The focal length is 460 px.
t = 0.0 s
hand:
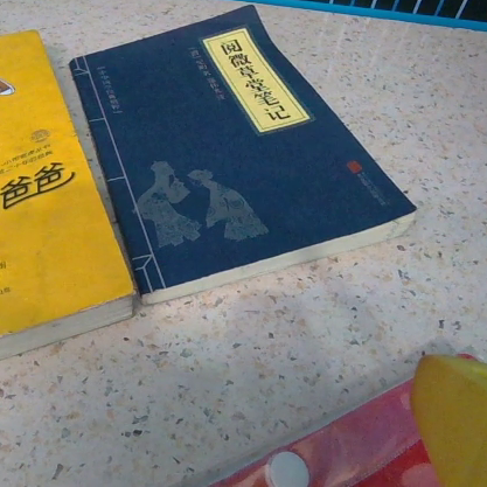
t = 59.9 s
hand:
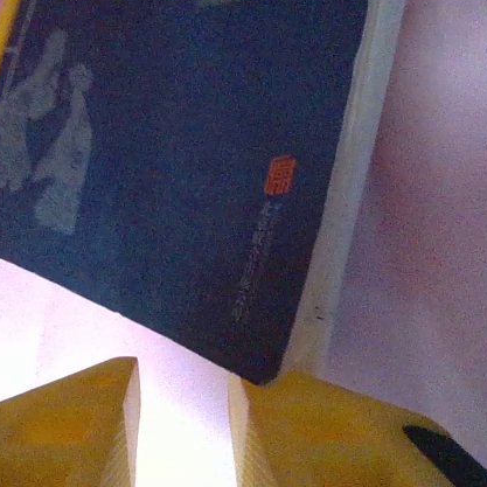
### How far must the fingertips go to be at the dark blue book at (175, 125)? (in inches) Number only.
2.1

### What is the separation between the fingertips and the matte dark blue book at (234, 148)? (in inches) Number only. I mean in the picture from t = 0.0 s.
6.6

